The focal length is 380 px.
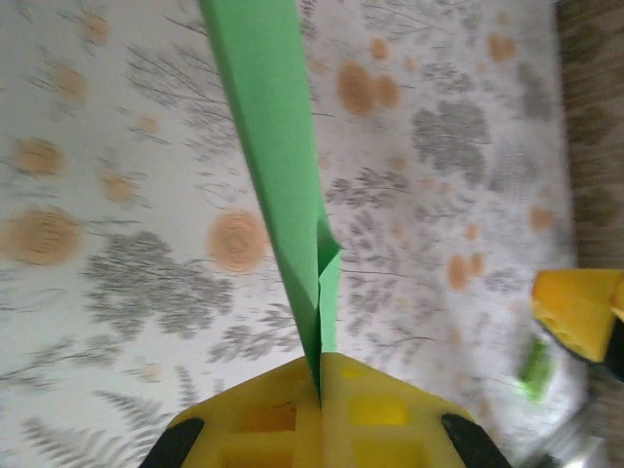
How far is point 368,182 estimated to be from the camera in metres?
0.331

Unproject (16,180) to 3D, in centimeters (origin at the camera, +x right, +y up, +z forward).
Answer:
(-14.4, 2.6, 18.1)

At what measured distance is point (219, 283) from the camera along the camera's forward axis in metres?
0.243

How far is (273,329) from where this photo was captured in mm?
266

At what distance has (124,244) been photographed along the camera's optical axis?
209mm

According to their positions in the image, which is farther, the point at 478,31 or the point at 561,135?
the point at 561,135

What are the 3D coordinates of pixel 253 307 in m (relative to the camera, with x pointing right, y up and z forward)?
(-0.042, -0.049, 0.257)

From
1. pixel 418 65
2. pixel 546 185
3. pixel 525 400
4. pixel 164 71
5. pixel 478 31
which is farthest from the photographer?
pixel 546 185

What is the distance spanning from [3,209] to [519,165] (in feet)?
1.804

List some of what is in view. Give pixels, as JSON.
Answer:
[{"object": "green sheet", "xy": [265, 136]}]

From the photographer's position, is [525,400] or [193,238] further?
[525,400]

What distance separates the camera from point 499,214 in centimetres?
47.3

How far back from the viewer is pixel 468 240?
16.81 inches

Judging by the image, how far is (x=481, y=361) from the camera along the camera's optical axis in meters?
0.431

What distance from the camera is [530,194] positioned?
533mm

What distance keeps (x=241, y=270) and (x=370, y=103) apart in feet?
0.627

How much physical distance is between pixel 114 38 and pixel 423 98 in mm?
286

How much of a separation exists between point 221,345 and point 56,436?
9.3 centimetres
